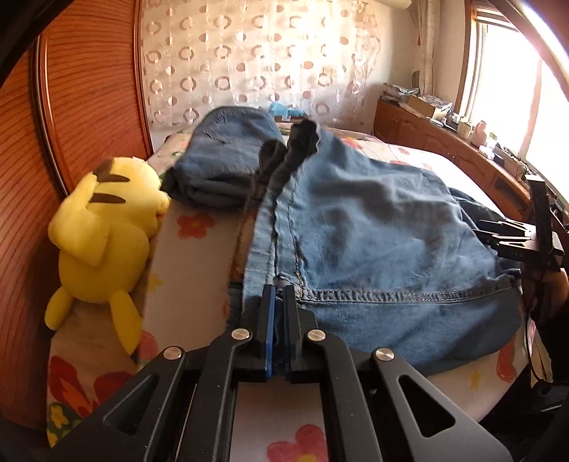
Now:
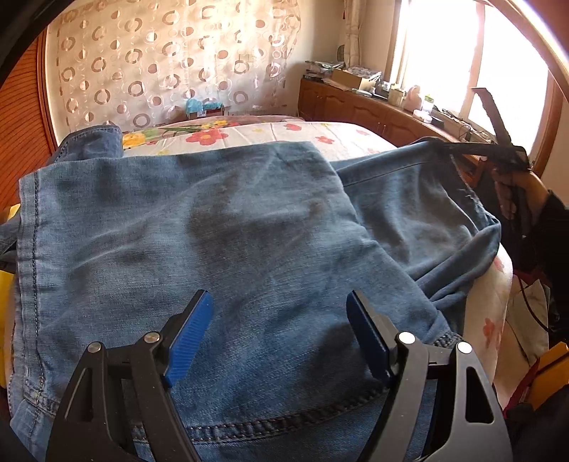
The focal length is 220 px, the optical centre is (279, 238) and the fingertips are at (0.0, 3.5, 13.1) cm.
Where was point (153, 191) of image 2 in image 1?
[363, 172]
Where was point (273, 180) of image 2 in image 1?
[425, 188]
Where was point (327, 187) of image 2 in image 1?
[450, 201]
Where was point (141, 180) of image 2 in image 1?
[356, 164]
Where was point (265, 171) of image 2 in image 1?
[421, 182]
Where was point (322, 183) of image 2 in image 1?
[447, 197]
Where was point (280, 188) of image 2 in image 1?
[430, 194]
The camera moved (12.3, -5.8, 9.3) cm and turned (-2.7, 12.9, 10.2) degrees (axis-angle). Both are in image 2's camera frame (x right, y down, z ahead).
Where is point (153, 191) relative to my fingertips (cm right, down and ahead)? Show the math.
Match in image 1: (363, 172)
Lens distortion: too large to triangulate
Depth ≈ 14.5 cm
Right of the camera ≈ -9.6 cm
Down from the camera ≈ -3.5 cm
From the fingertips = (right, down, depth) - fingertips = (-9.6, -3.5, 14.5) - (0.0, 3.5, 13.1) = (-9.6, -7.0, 1.4) cm
Would the fingertips close on that exact spot? no
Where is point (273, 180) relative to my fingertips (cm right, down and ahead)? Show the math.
Match in image 1: (425, 188)
Lens distortion: too large to triangulate
Depth ≈ 17.0 cm
Right of the camera = (x - centre x) · depth / focal length = (273 - 279) · 17.0 / 220 = -0.5 cm
Down from the camera = (y - centre y) · depth / focal length = (180 - 238) · 17.0 / 220 = -4.5 cm
From the fingertips = (right, down, depth) - fingertips = (-0.5, -4.5, 17.0) - (0.0, 3.5, 13.1) = (-0.5, -8.0, 3.9) cm
Would the fingertips close on that exact spot? no
